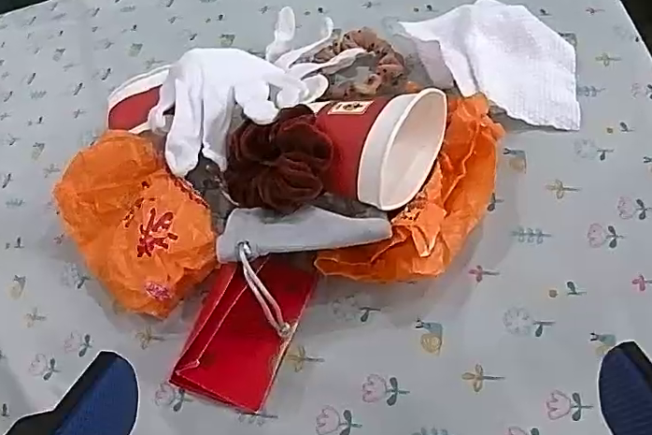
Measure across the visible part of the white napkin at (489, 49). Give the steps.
Real size ≈ 12.7 cm
Opposite edges: (422, 21), (575, 86)
Size in pixels = √((575 - 422)² + (86 - 21)²) = 166 px
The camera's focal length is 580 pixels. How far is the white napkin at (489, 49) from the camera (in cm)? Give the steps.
Depth = focal length × real size / size in pixels = 580 × 12.7 / 166 = 44.4 cm
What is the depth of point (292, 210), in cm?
34.1
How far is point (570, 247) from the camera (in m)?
0.328
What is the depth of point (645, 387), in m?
0.091
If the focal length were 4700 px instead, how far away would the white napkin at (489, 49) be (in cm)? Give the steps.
Depth = focal length × real size / size in pixels = 4700 × 12.7 / 166 = 359.6 cm
